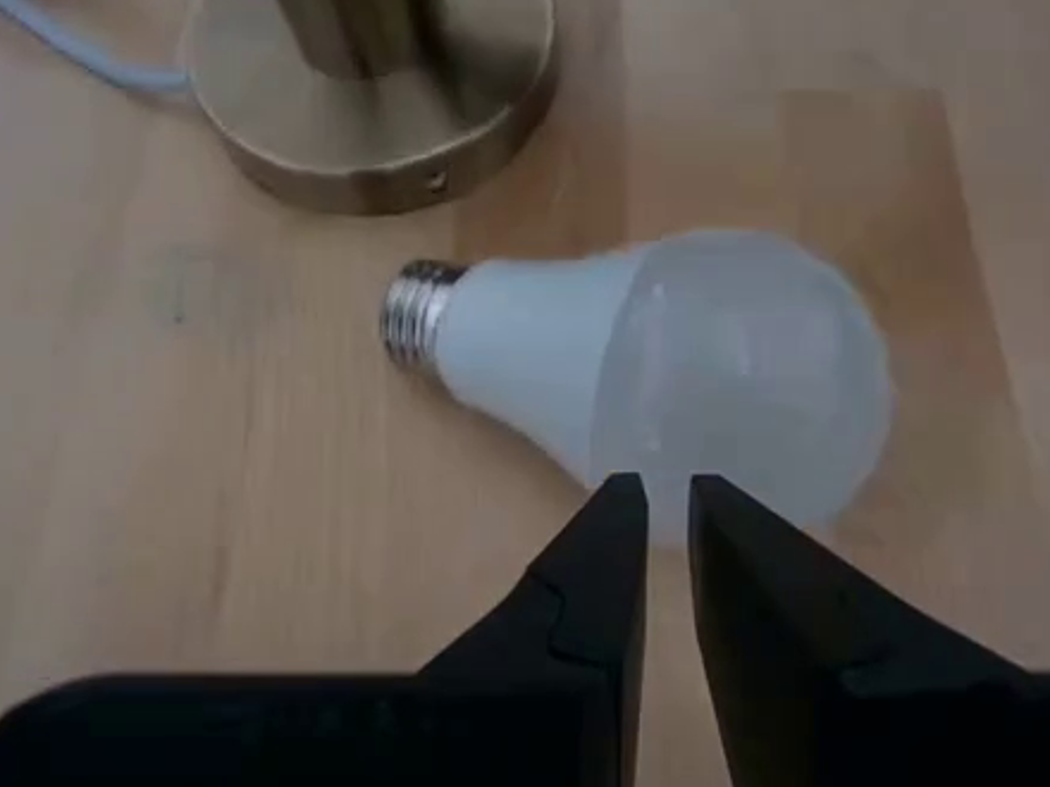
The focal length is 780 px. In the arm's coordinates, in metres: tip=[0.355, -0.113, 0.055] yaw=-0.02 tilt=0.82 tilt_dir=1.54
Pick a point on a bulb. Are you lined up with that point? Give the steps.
Bulb: at (676, 356)
Where the gripper would land, going straight down: (637, 591)
Error right in the picture ≈ 0.003 m
Error up in the picture ≈ 0.027 m
Picture right, in the arm's axes = (cos(yaw), sin(yaw)) = (cos(-0.02), sin(-0.02)) = (1.000, -0.020)
Picture up, in the arm's axes = (-sin(yaw), cos(yaw)) = (0.020, 1.000)
Move = error right × picture right + error up × picture up = 0.003 × (1.000, -0.020) + 0.027 × (0.020, 1.000) = (0.004, 0.027) m
New position = tip + move = (0.355, -0.113) + (0.004, 0.027) = (0.359, -0.086) m
Distance to move = √(0.004² + 0.027²) = 0.027 m
Lined up (within 0.02 m)? 0.027 ≥ 0.02, so no
